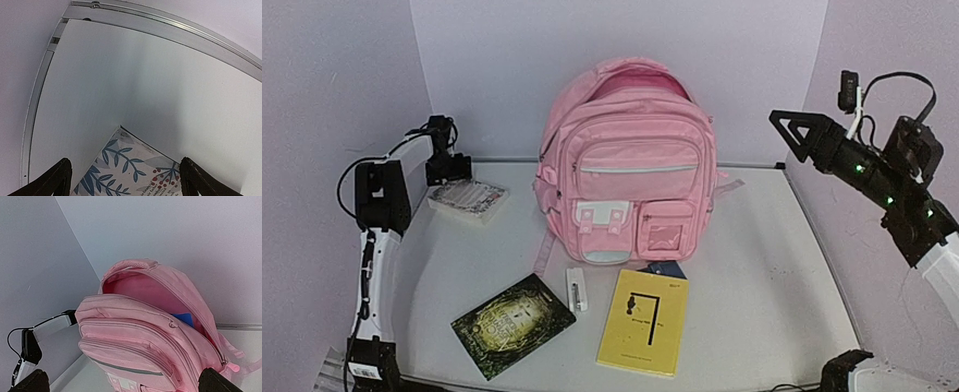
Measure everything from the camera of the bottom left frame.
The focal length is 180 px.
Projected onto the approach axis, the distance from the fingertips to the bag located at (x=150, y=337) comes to 5.7 inches.
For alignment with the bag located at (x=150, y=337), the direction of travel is right.
